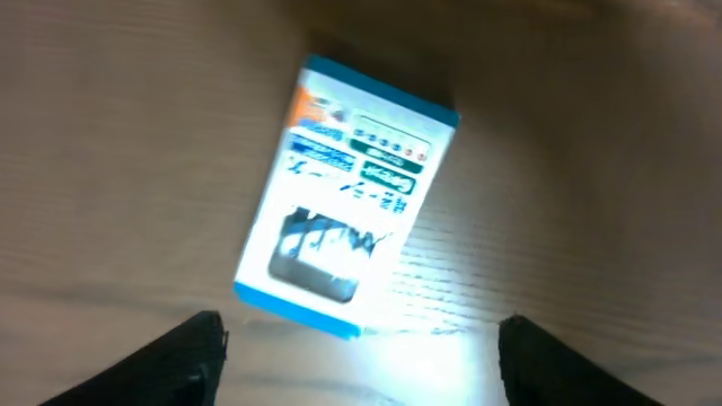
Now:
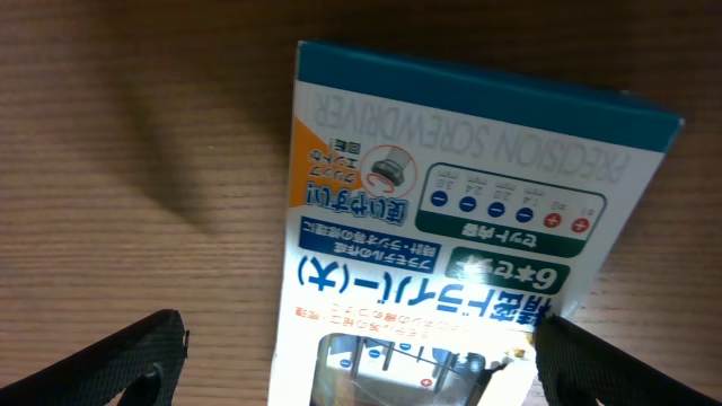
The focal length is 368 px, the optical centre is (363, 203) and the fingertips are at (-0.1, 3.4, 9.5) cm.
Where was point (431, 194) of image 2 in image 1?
[355, 130]
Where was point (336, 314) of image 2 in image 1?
[299, 191]
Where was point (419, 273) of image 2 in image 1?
[344, 172]
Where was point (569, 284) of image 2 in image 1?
[415, 190]
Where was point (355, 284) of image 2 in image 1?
[312, 174]
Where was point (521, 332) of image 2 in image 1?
[393, 217]
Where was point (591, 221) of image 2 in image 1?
[425, 155]
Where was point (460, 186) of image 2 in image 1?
[369, 128]
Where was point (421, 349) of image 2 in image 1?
[341, 222]
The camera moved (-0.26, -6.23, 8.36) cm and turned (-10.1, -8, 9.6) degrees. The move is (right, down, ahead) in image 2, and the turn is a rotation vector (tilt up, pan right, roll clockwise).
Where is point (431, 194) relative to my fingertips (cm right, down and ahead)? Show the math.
Same point in image 1: (355, 130)
Lens distortion: small
With the camera's turn undone = (355, 130) rotated by (10.1, 8, -9.6) degrees = (389, 57)
Disparity in y = 57 - 194 = -137 px
Pixels from centre = 57 - 203 = -146 px
Depth = (focal length * move down - pixels from centre * move ahead) / disparity = (368 * (-6.23) - (-146) * 8.36) / (-137) = (-2292.64 - (-1220.56)) / (-137) = -1072.08 / (-137) = 7.8 cm
Right of the camera = (x - centre x) * depth / focal length = (431 - 363) * 7.8 / 368 = 1.4 cm
Down from the camera = (y - centre y) * depth / focal length = (194 - 203) * 7.8 / 368 = -0.2 cm
From the fingertips = (right, down, depth) - fingertips = (1.4, -0.2, 7.8) - (-0.1, 3.4, 9.5) = (1.5, -3.6, -1.7) cm
Between the fingers? no
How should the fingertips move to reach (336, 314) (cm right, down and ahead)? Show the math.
Same point in image 1: (299, 191)
Lens distortion: small
With the camera's turn undone = (299, 191) rotated by (10.1, 8, -9.6) degrees = (344, 133)
Disparity in y = 133 - 314 = -181 px
Pixels from centre = 133 - 203 = -70 px
Depth = (focal length * move down - pixels from centre * move ahead) / disparity = (368 * (-6.23) - (-70) * 8.36) / (-181) = (-2292.64 - (-585.2)) / (-181) = -1707.44 / (-181) = 9.4 cm
Right of the camera = (x - centre x) * depth / focal length = (336 - 363) * 9.4 / 368 = -0.7 cm
Down from the camera = (y - centre y) * depth / focal length = (314 - 203) * 9.4 / 368 = 2.8 cm
From the fingertips = (right, down, depth) - fingertips = (-0.7, 2.8, 9.4) - (-0.1, 3.4, 9.5) = (-0.6, -0.6, -0.1) cm
Between the fingers? yes
